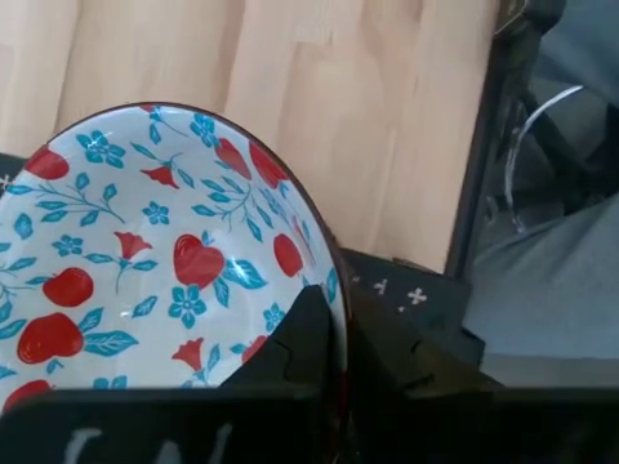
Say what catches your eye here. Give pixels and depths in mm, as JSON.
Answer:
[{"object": "floral mini bowl", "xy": [139, 270], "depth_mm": 145}]

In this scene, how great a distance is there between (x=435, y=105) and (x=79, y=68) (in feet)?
0.959

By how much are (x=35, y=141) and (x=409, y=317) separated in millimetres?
330

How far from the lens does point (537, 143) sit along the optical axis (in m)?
1.036

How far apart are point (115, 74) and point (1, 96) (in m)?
0.098

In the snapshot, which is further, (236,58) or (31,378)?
(236,58)

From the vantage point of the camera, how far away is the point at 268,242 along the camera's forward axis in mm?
127

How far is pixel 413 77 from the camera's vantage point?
33.6cm

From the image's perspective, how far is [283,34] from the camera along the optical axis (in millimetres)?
336

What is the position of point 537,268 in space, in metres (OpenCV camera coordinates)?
(0.259, 0.042, 0.481)

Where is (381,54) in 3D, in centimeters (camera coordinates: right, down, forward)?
(5.7, -14.2, 33.6)

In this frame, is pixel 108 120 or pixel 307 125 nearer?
pixel 108 120

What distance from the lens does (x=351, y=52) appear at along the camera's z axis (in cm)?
33.6

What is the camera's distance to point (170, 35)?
13.27 inches

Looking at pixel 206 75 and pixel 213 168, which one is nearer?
pixel 213 168

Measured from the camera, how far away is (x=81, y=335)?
141 mm

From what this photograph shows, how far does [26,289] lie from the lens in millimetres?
133

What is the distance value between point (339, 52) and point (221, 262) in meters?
0.256
